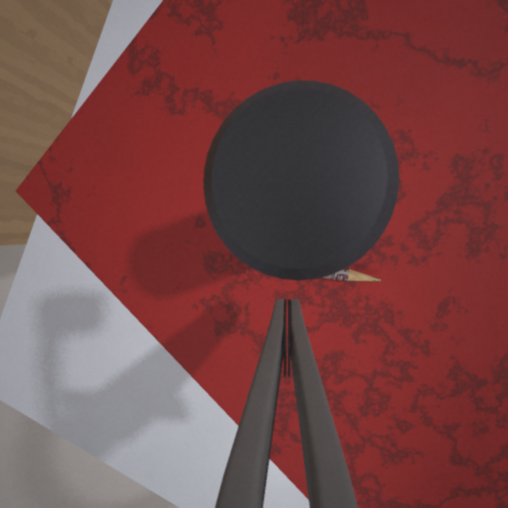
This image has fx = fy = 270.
The gripper's vertical error to the can, expressed in its own frame, is 81 mm up.
The off-center distance of the can from the gripper centerline is 3 mm right.
Point [481, 364] is positioned to the gripper's right.
In this image, the depth of the can is roughly 68 mm.
To line up with point [465, 22], the gripper must shift right.
To line up with point [114, 459], the gripper must shift left.
The approach depth from the fingertips to point [114, 459] is about 17 mm.
